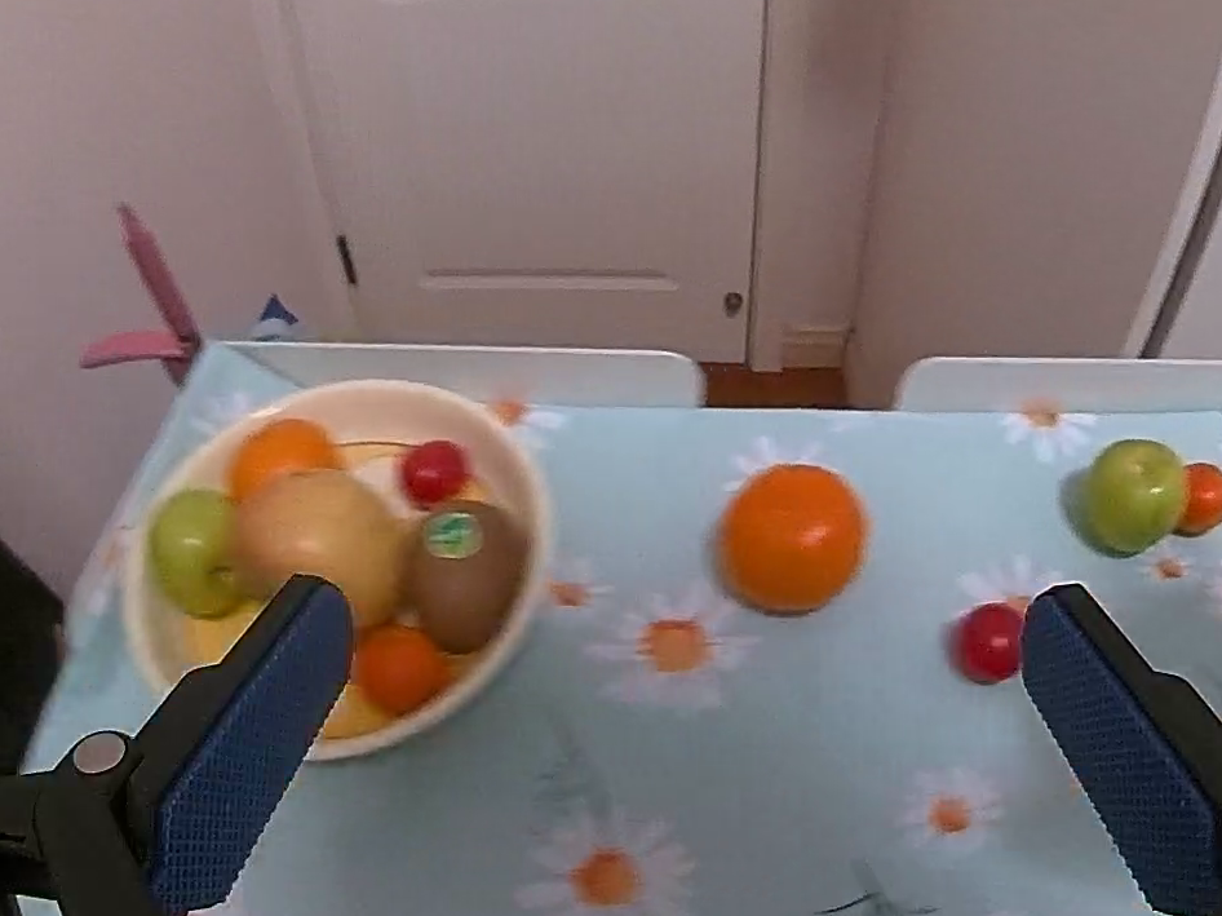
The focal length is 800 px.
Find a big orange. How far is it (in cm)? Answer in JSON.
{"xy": [795, 532], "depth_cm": 30.3}
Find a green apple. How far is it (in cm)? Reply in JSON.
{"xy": [1132, 503], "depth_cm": 31.8}
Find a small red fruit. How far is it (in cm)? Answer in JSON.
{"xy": [988, 637], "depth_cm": 28.6}
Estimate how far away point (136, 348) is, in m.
0.509
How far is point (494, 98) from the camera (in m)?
1.187
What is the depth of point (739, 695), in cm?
29.5
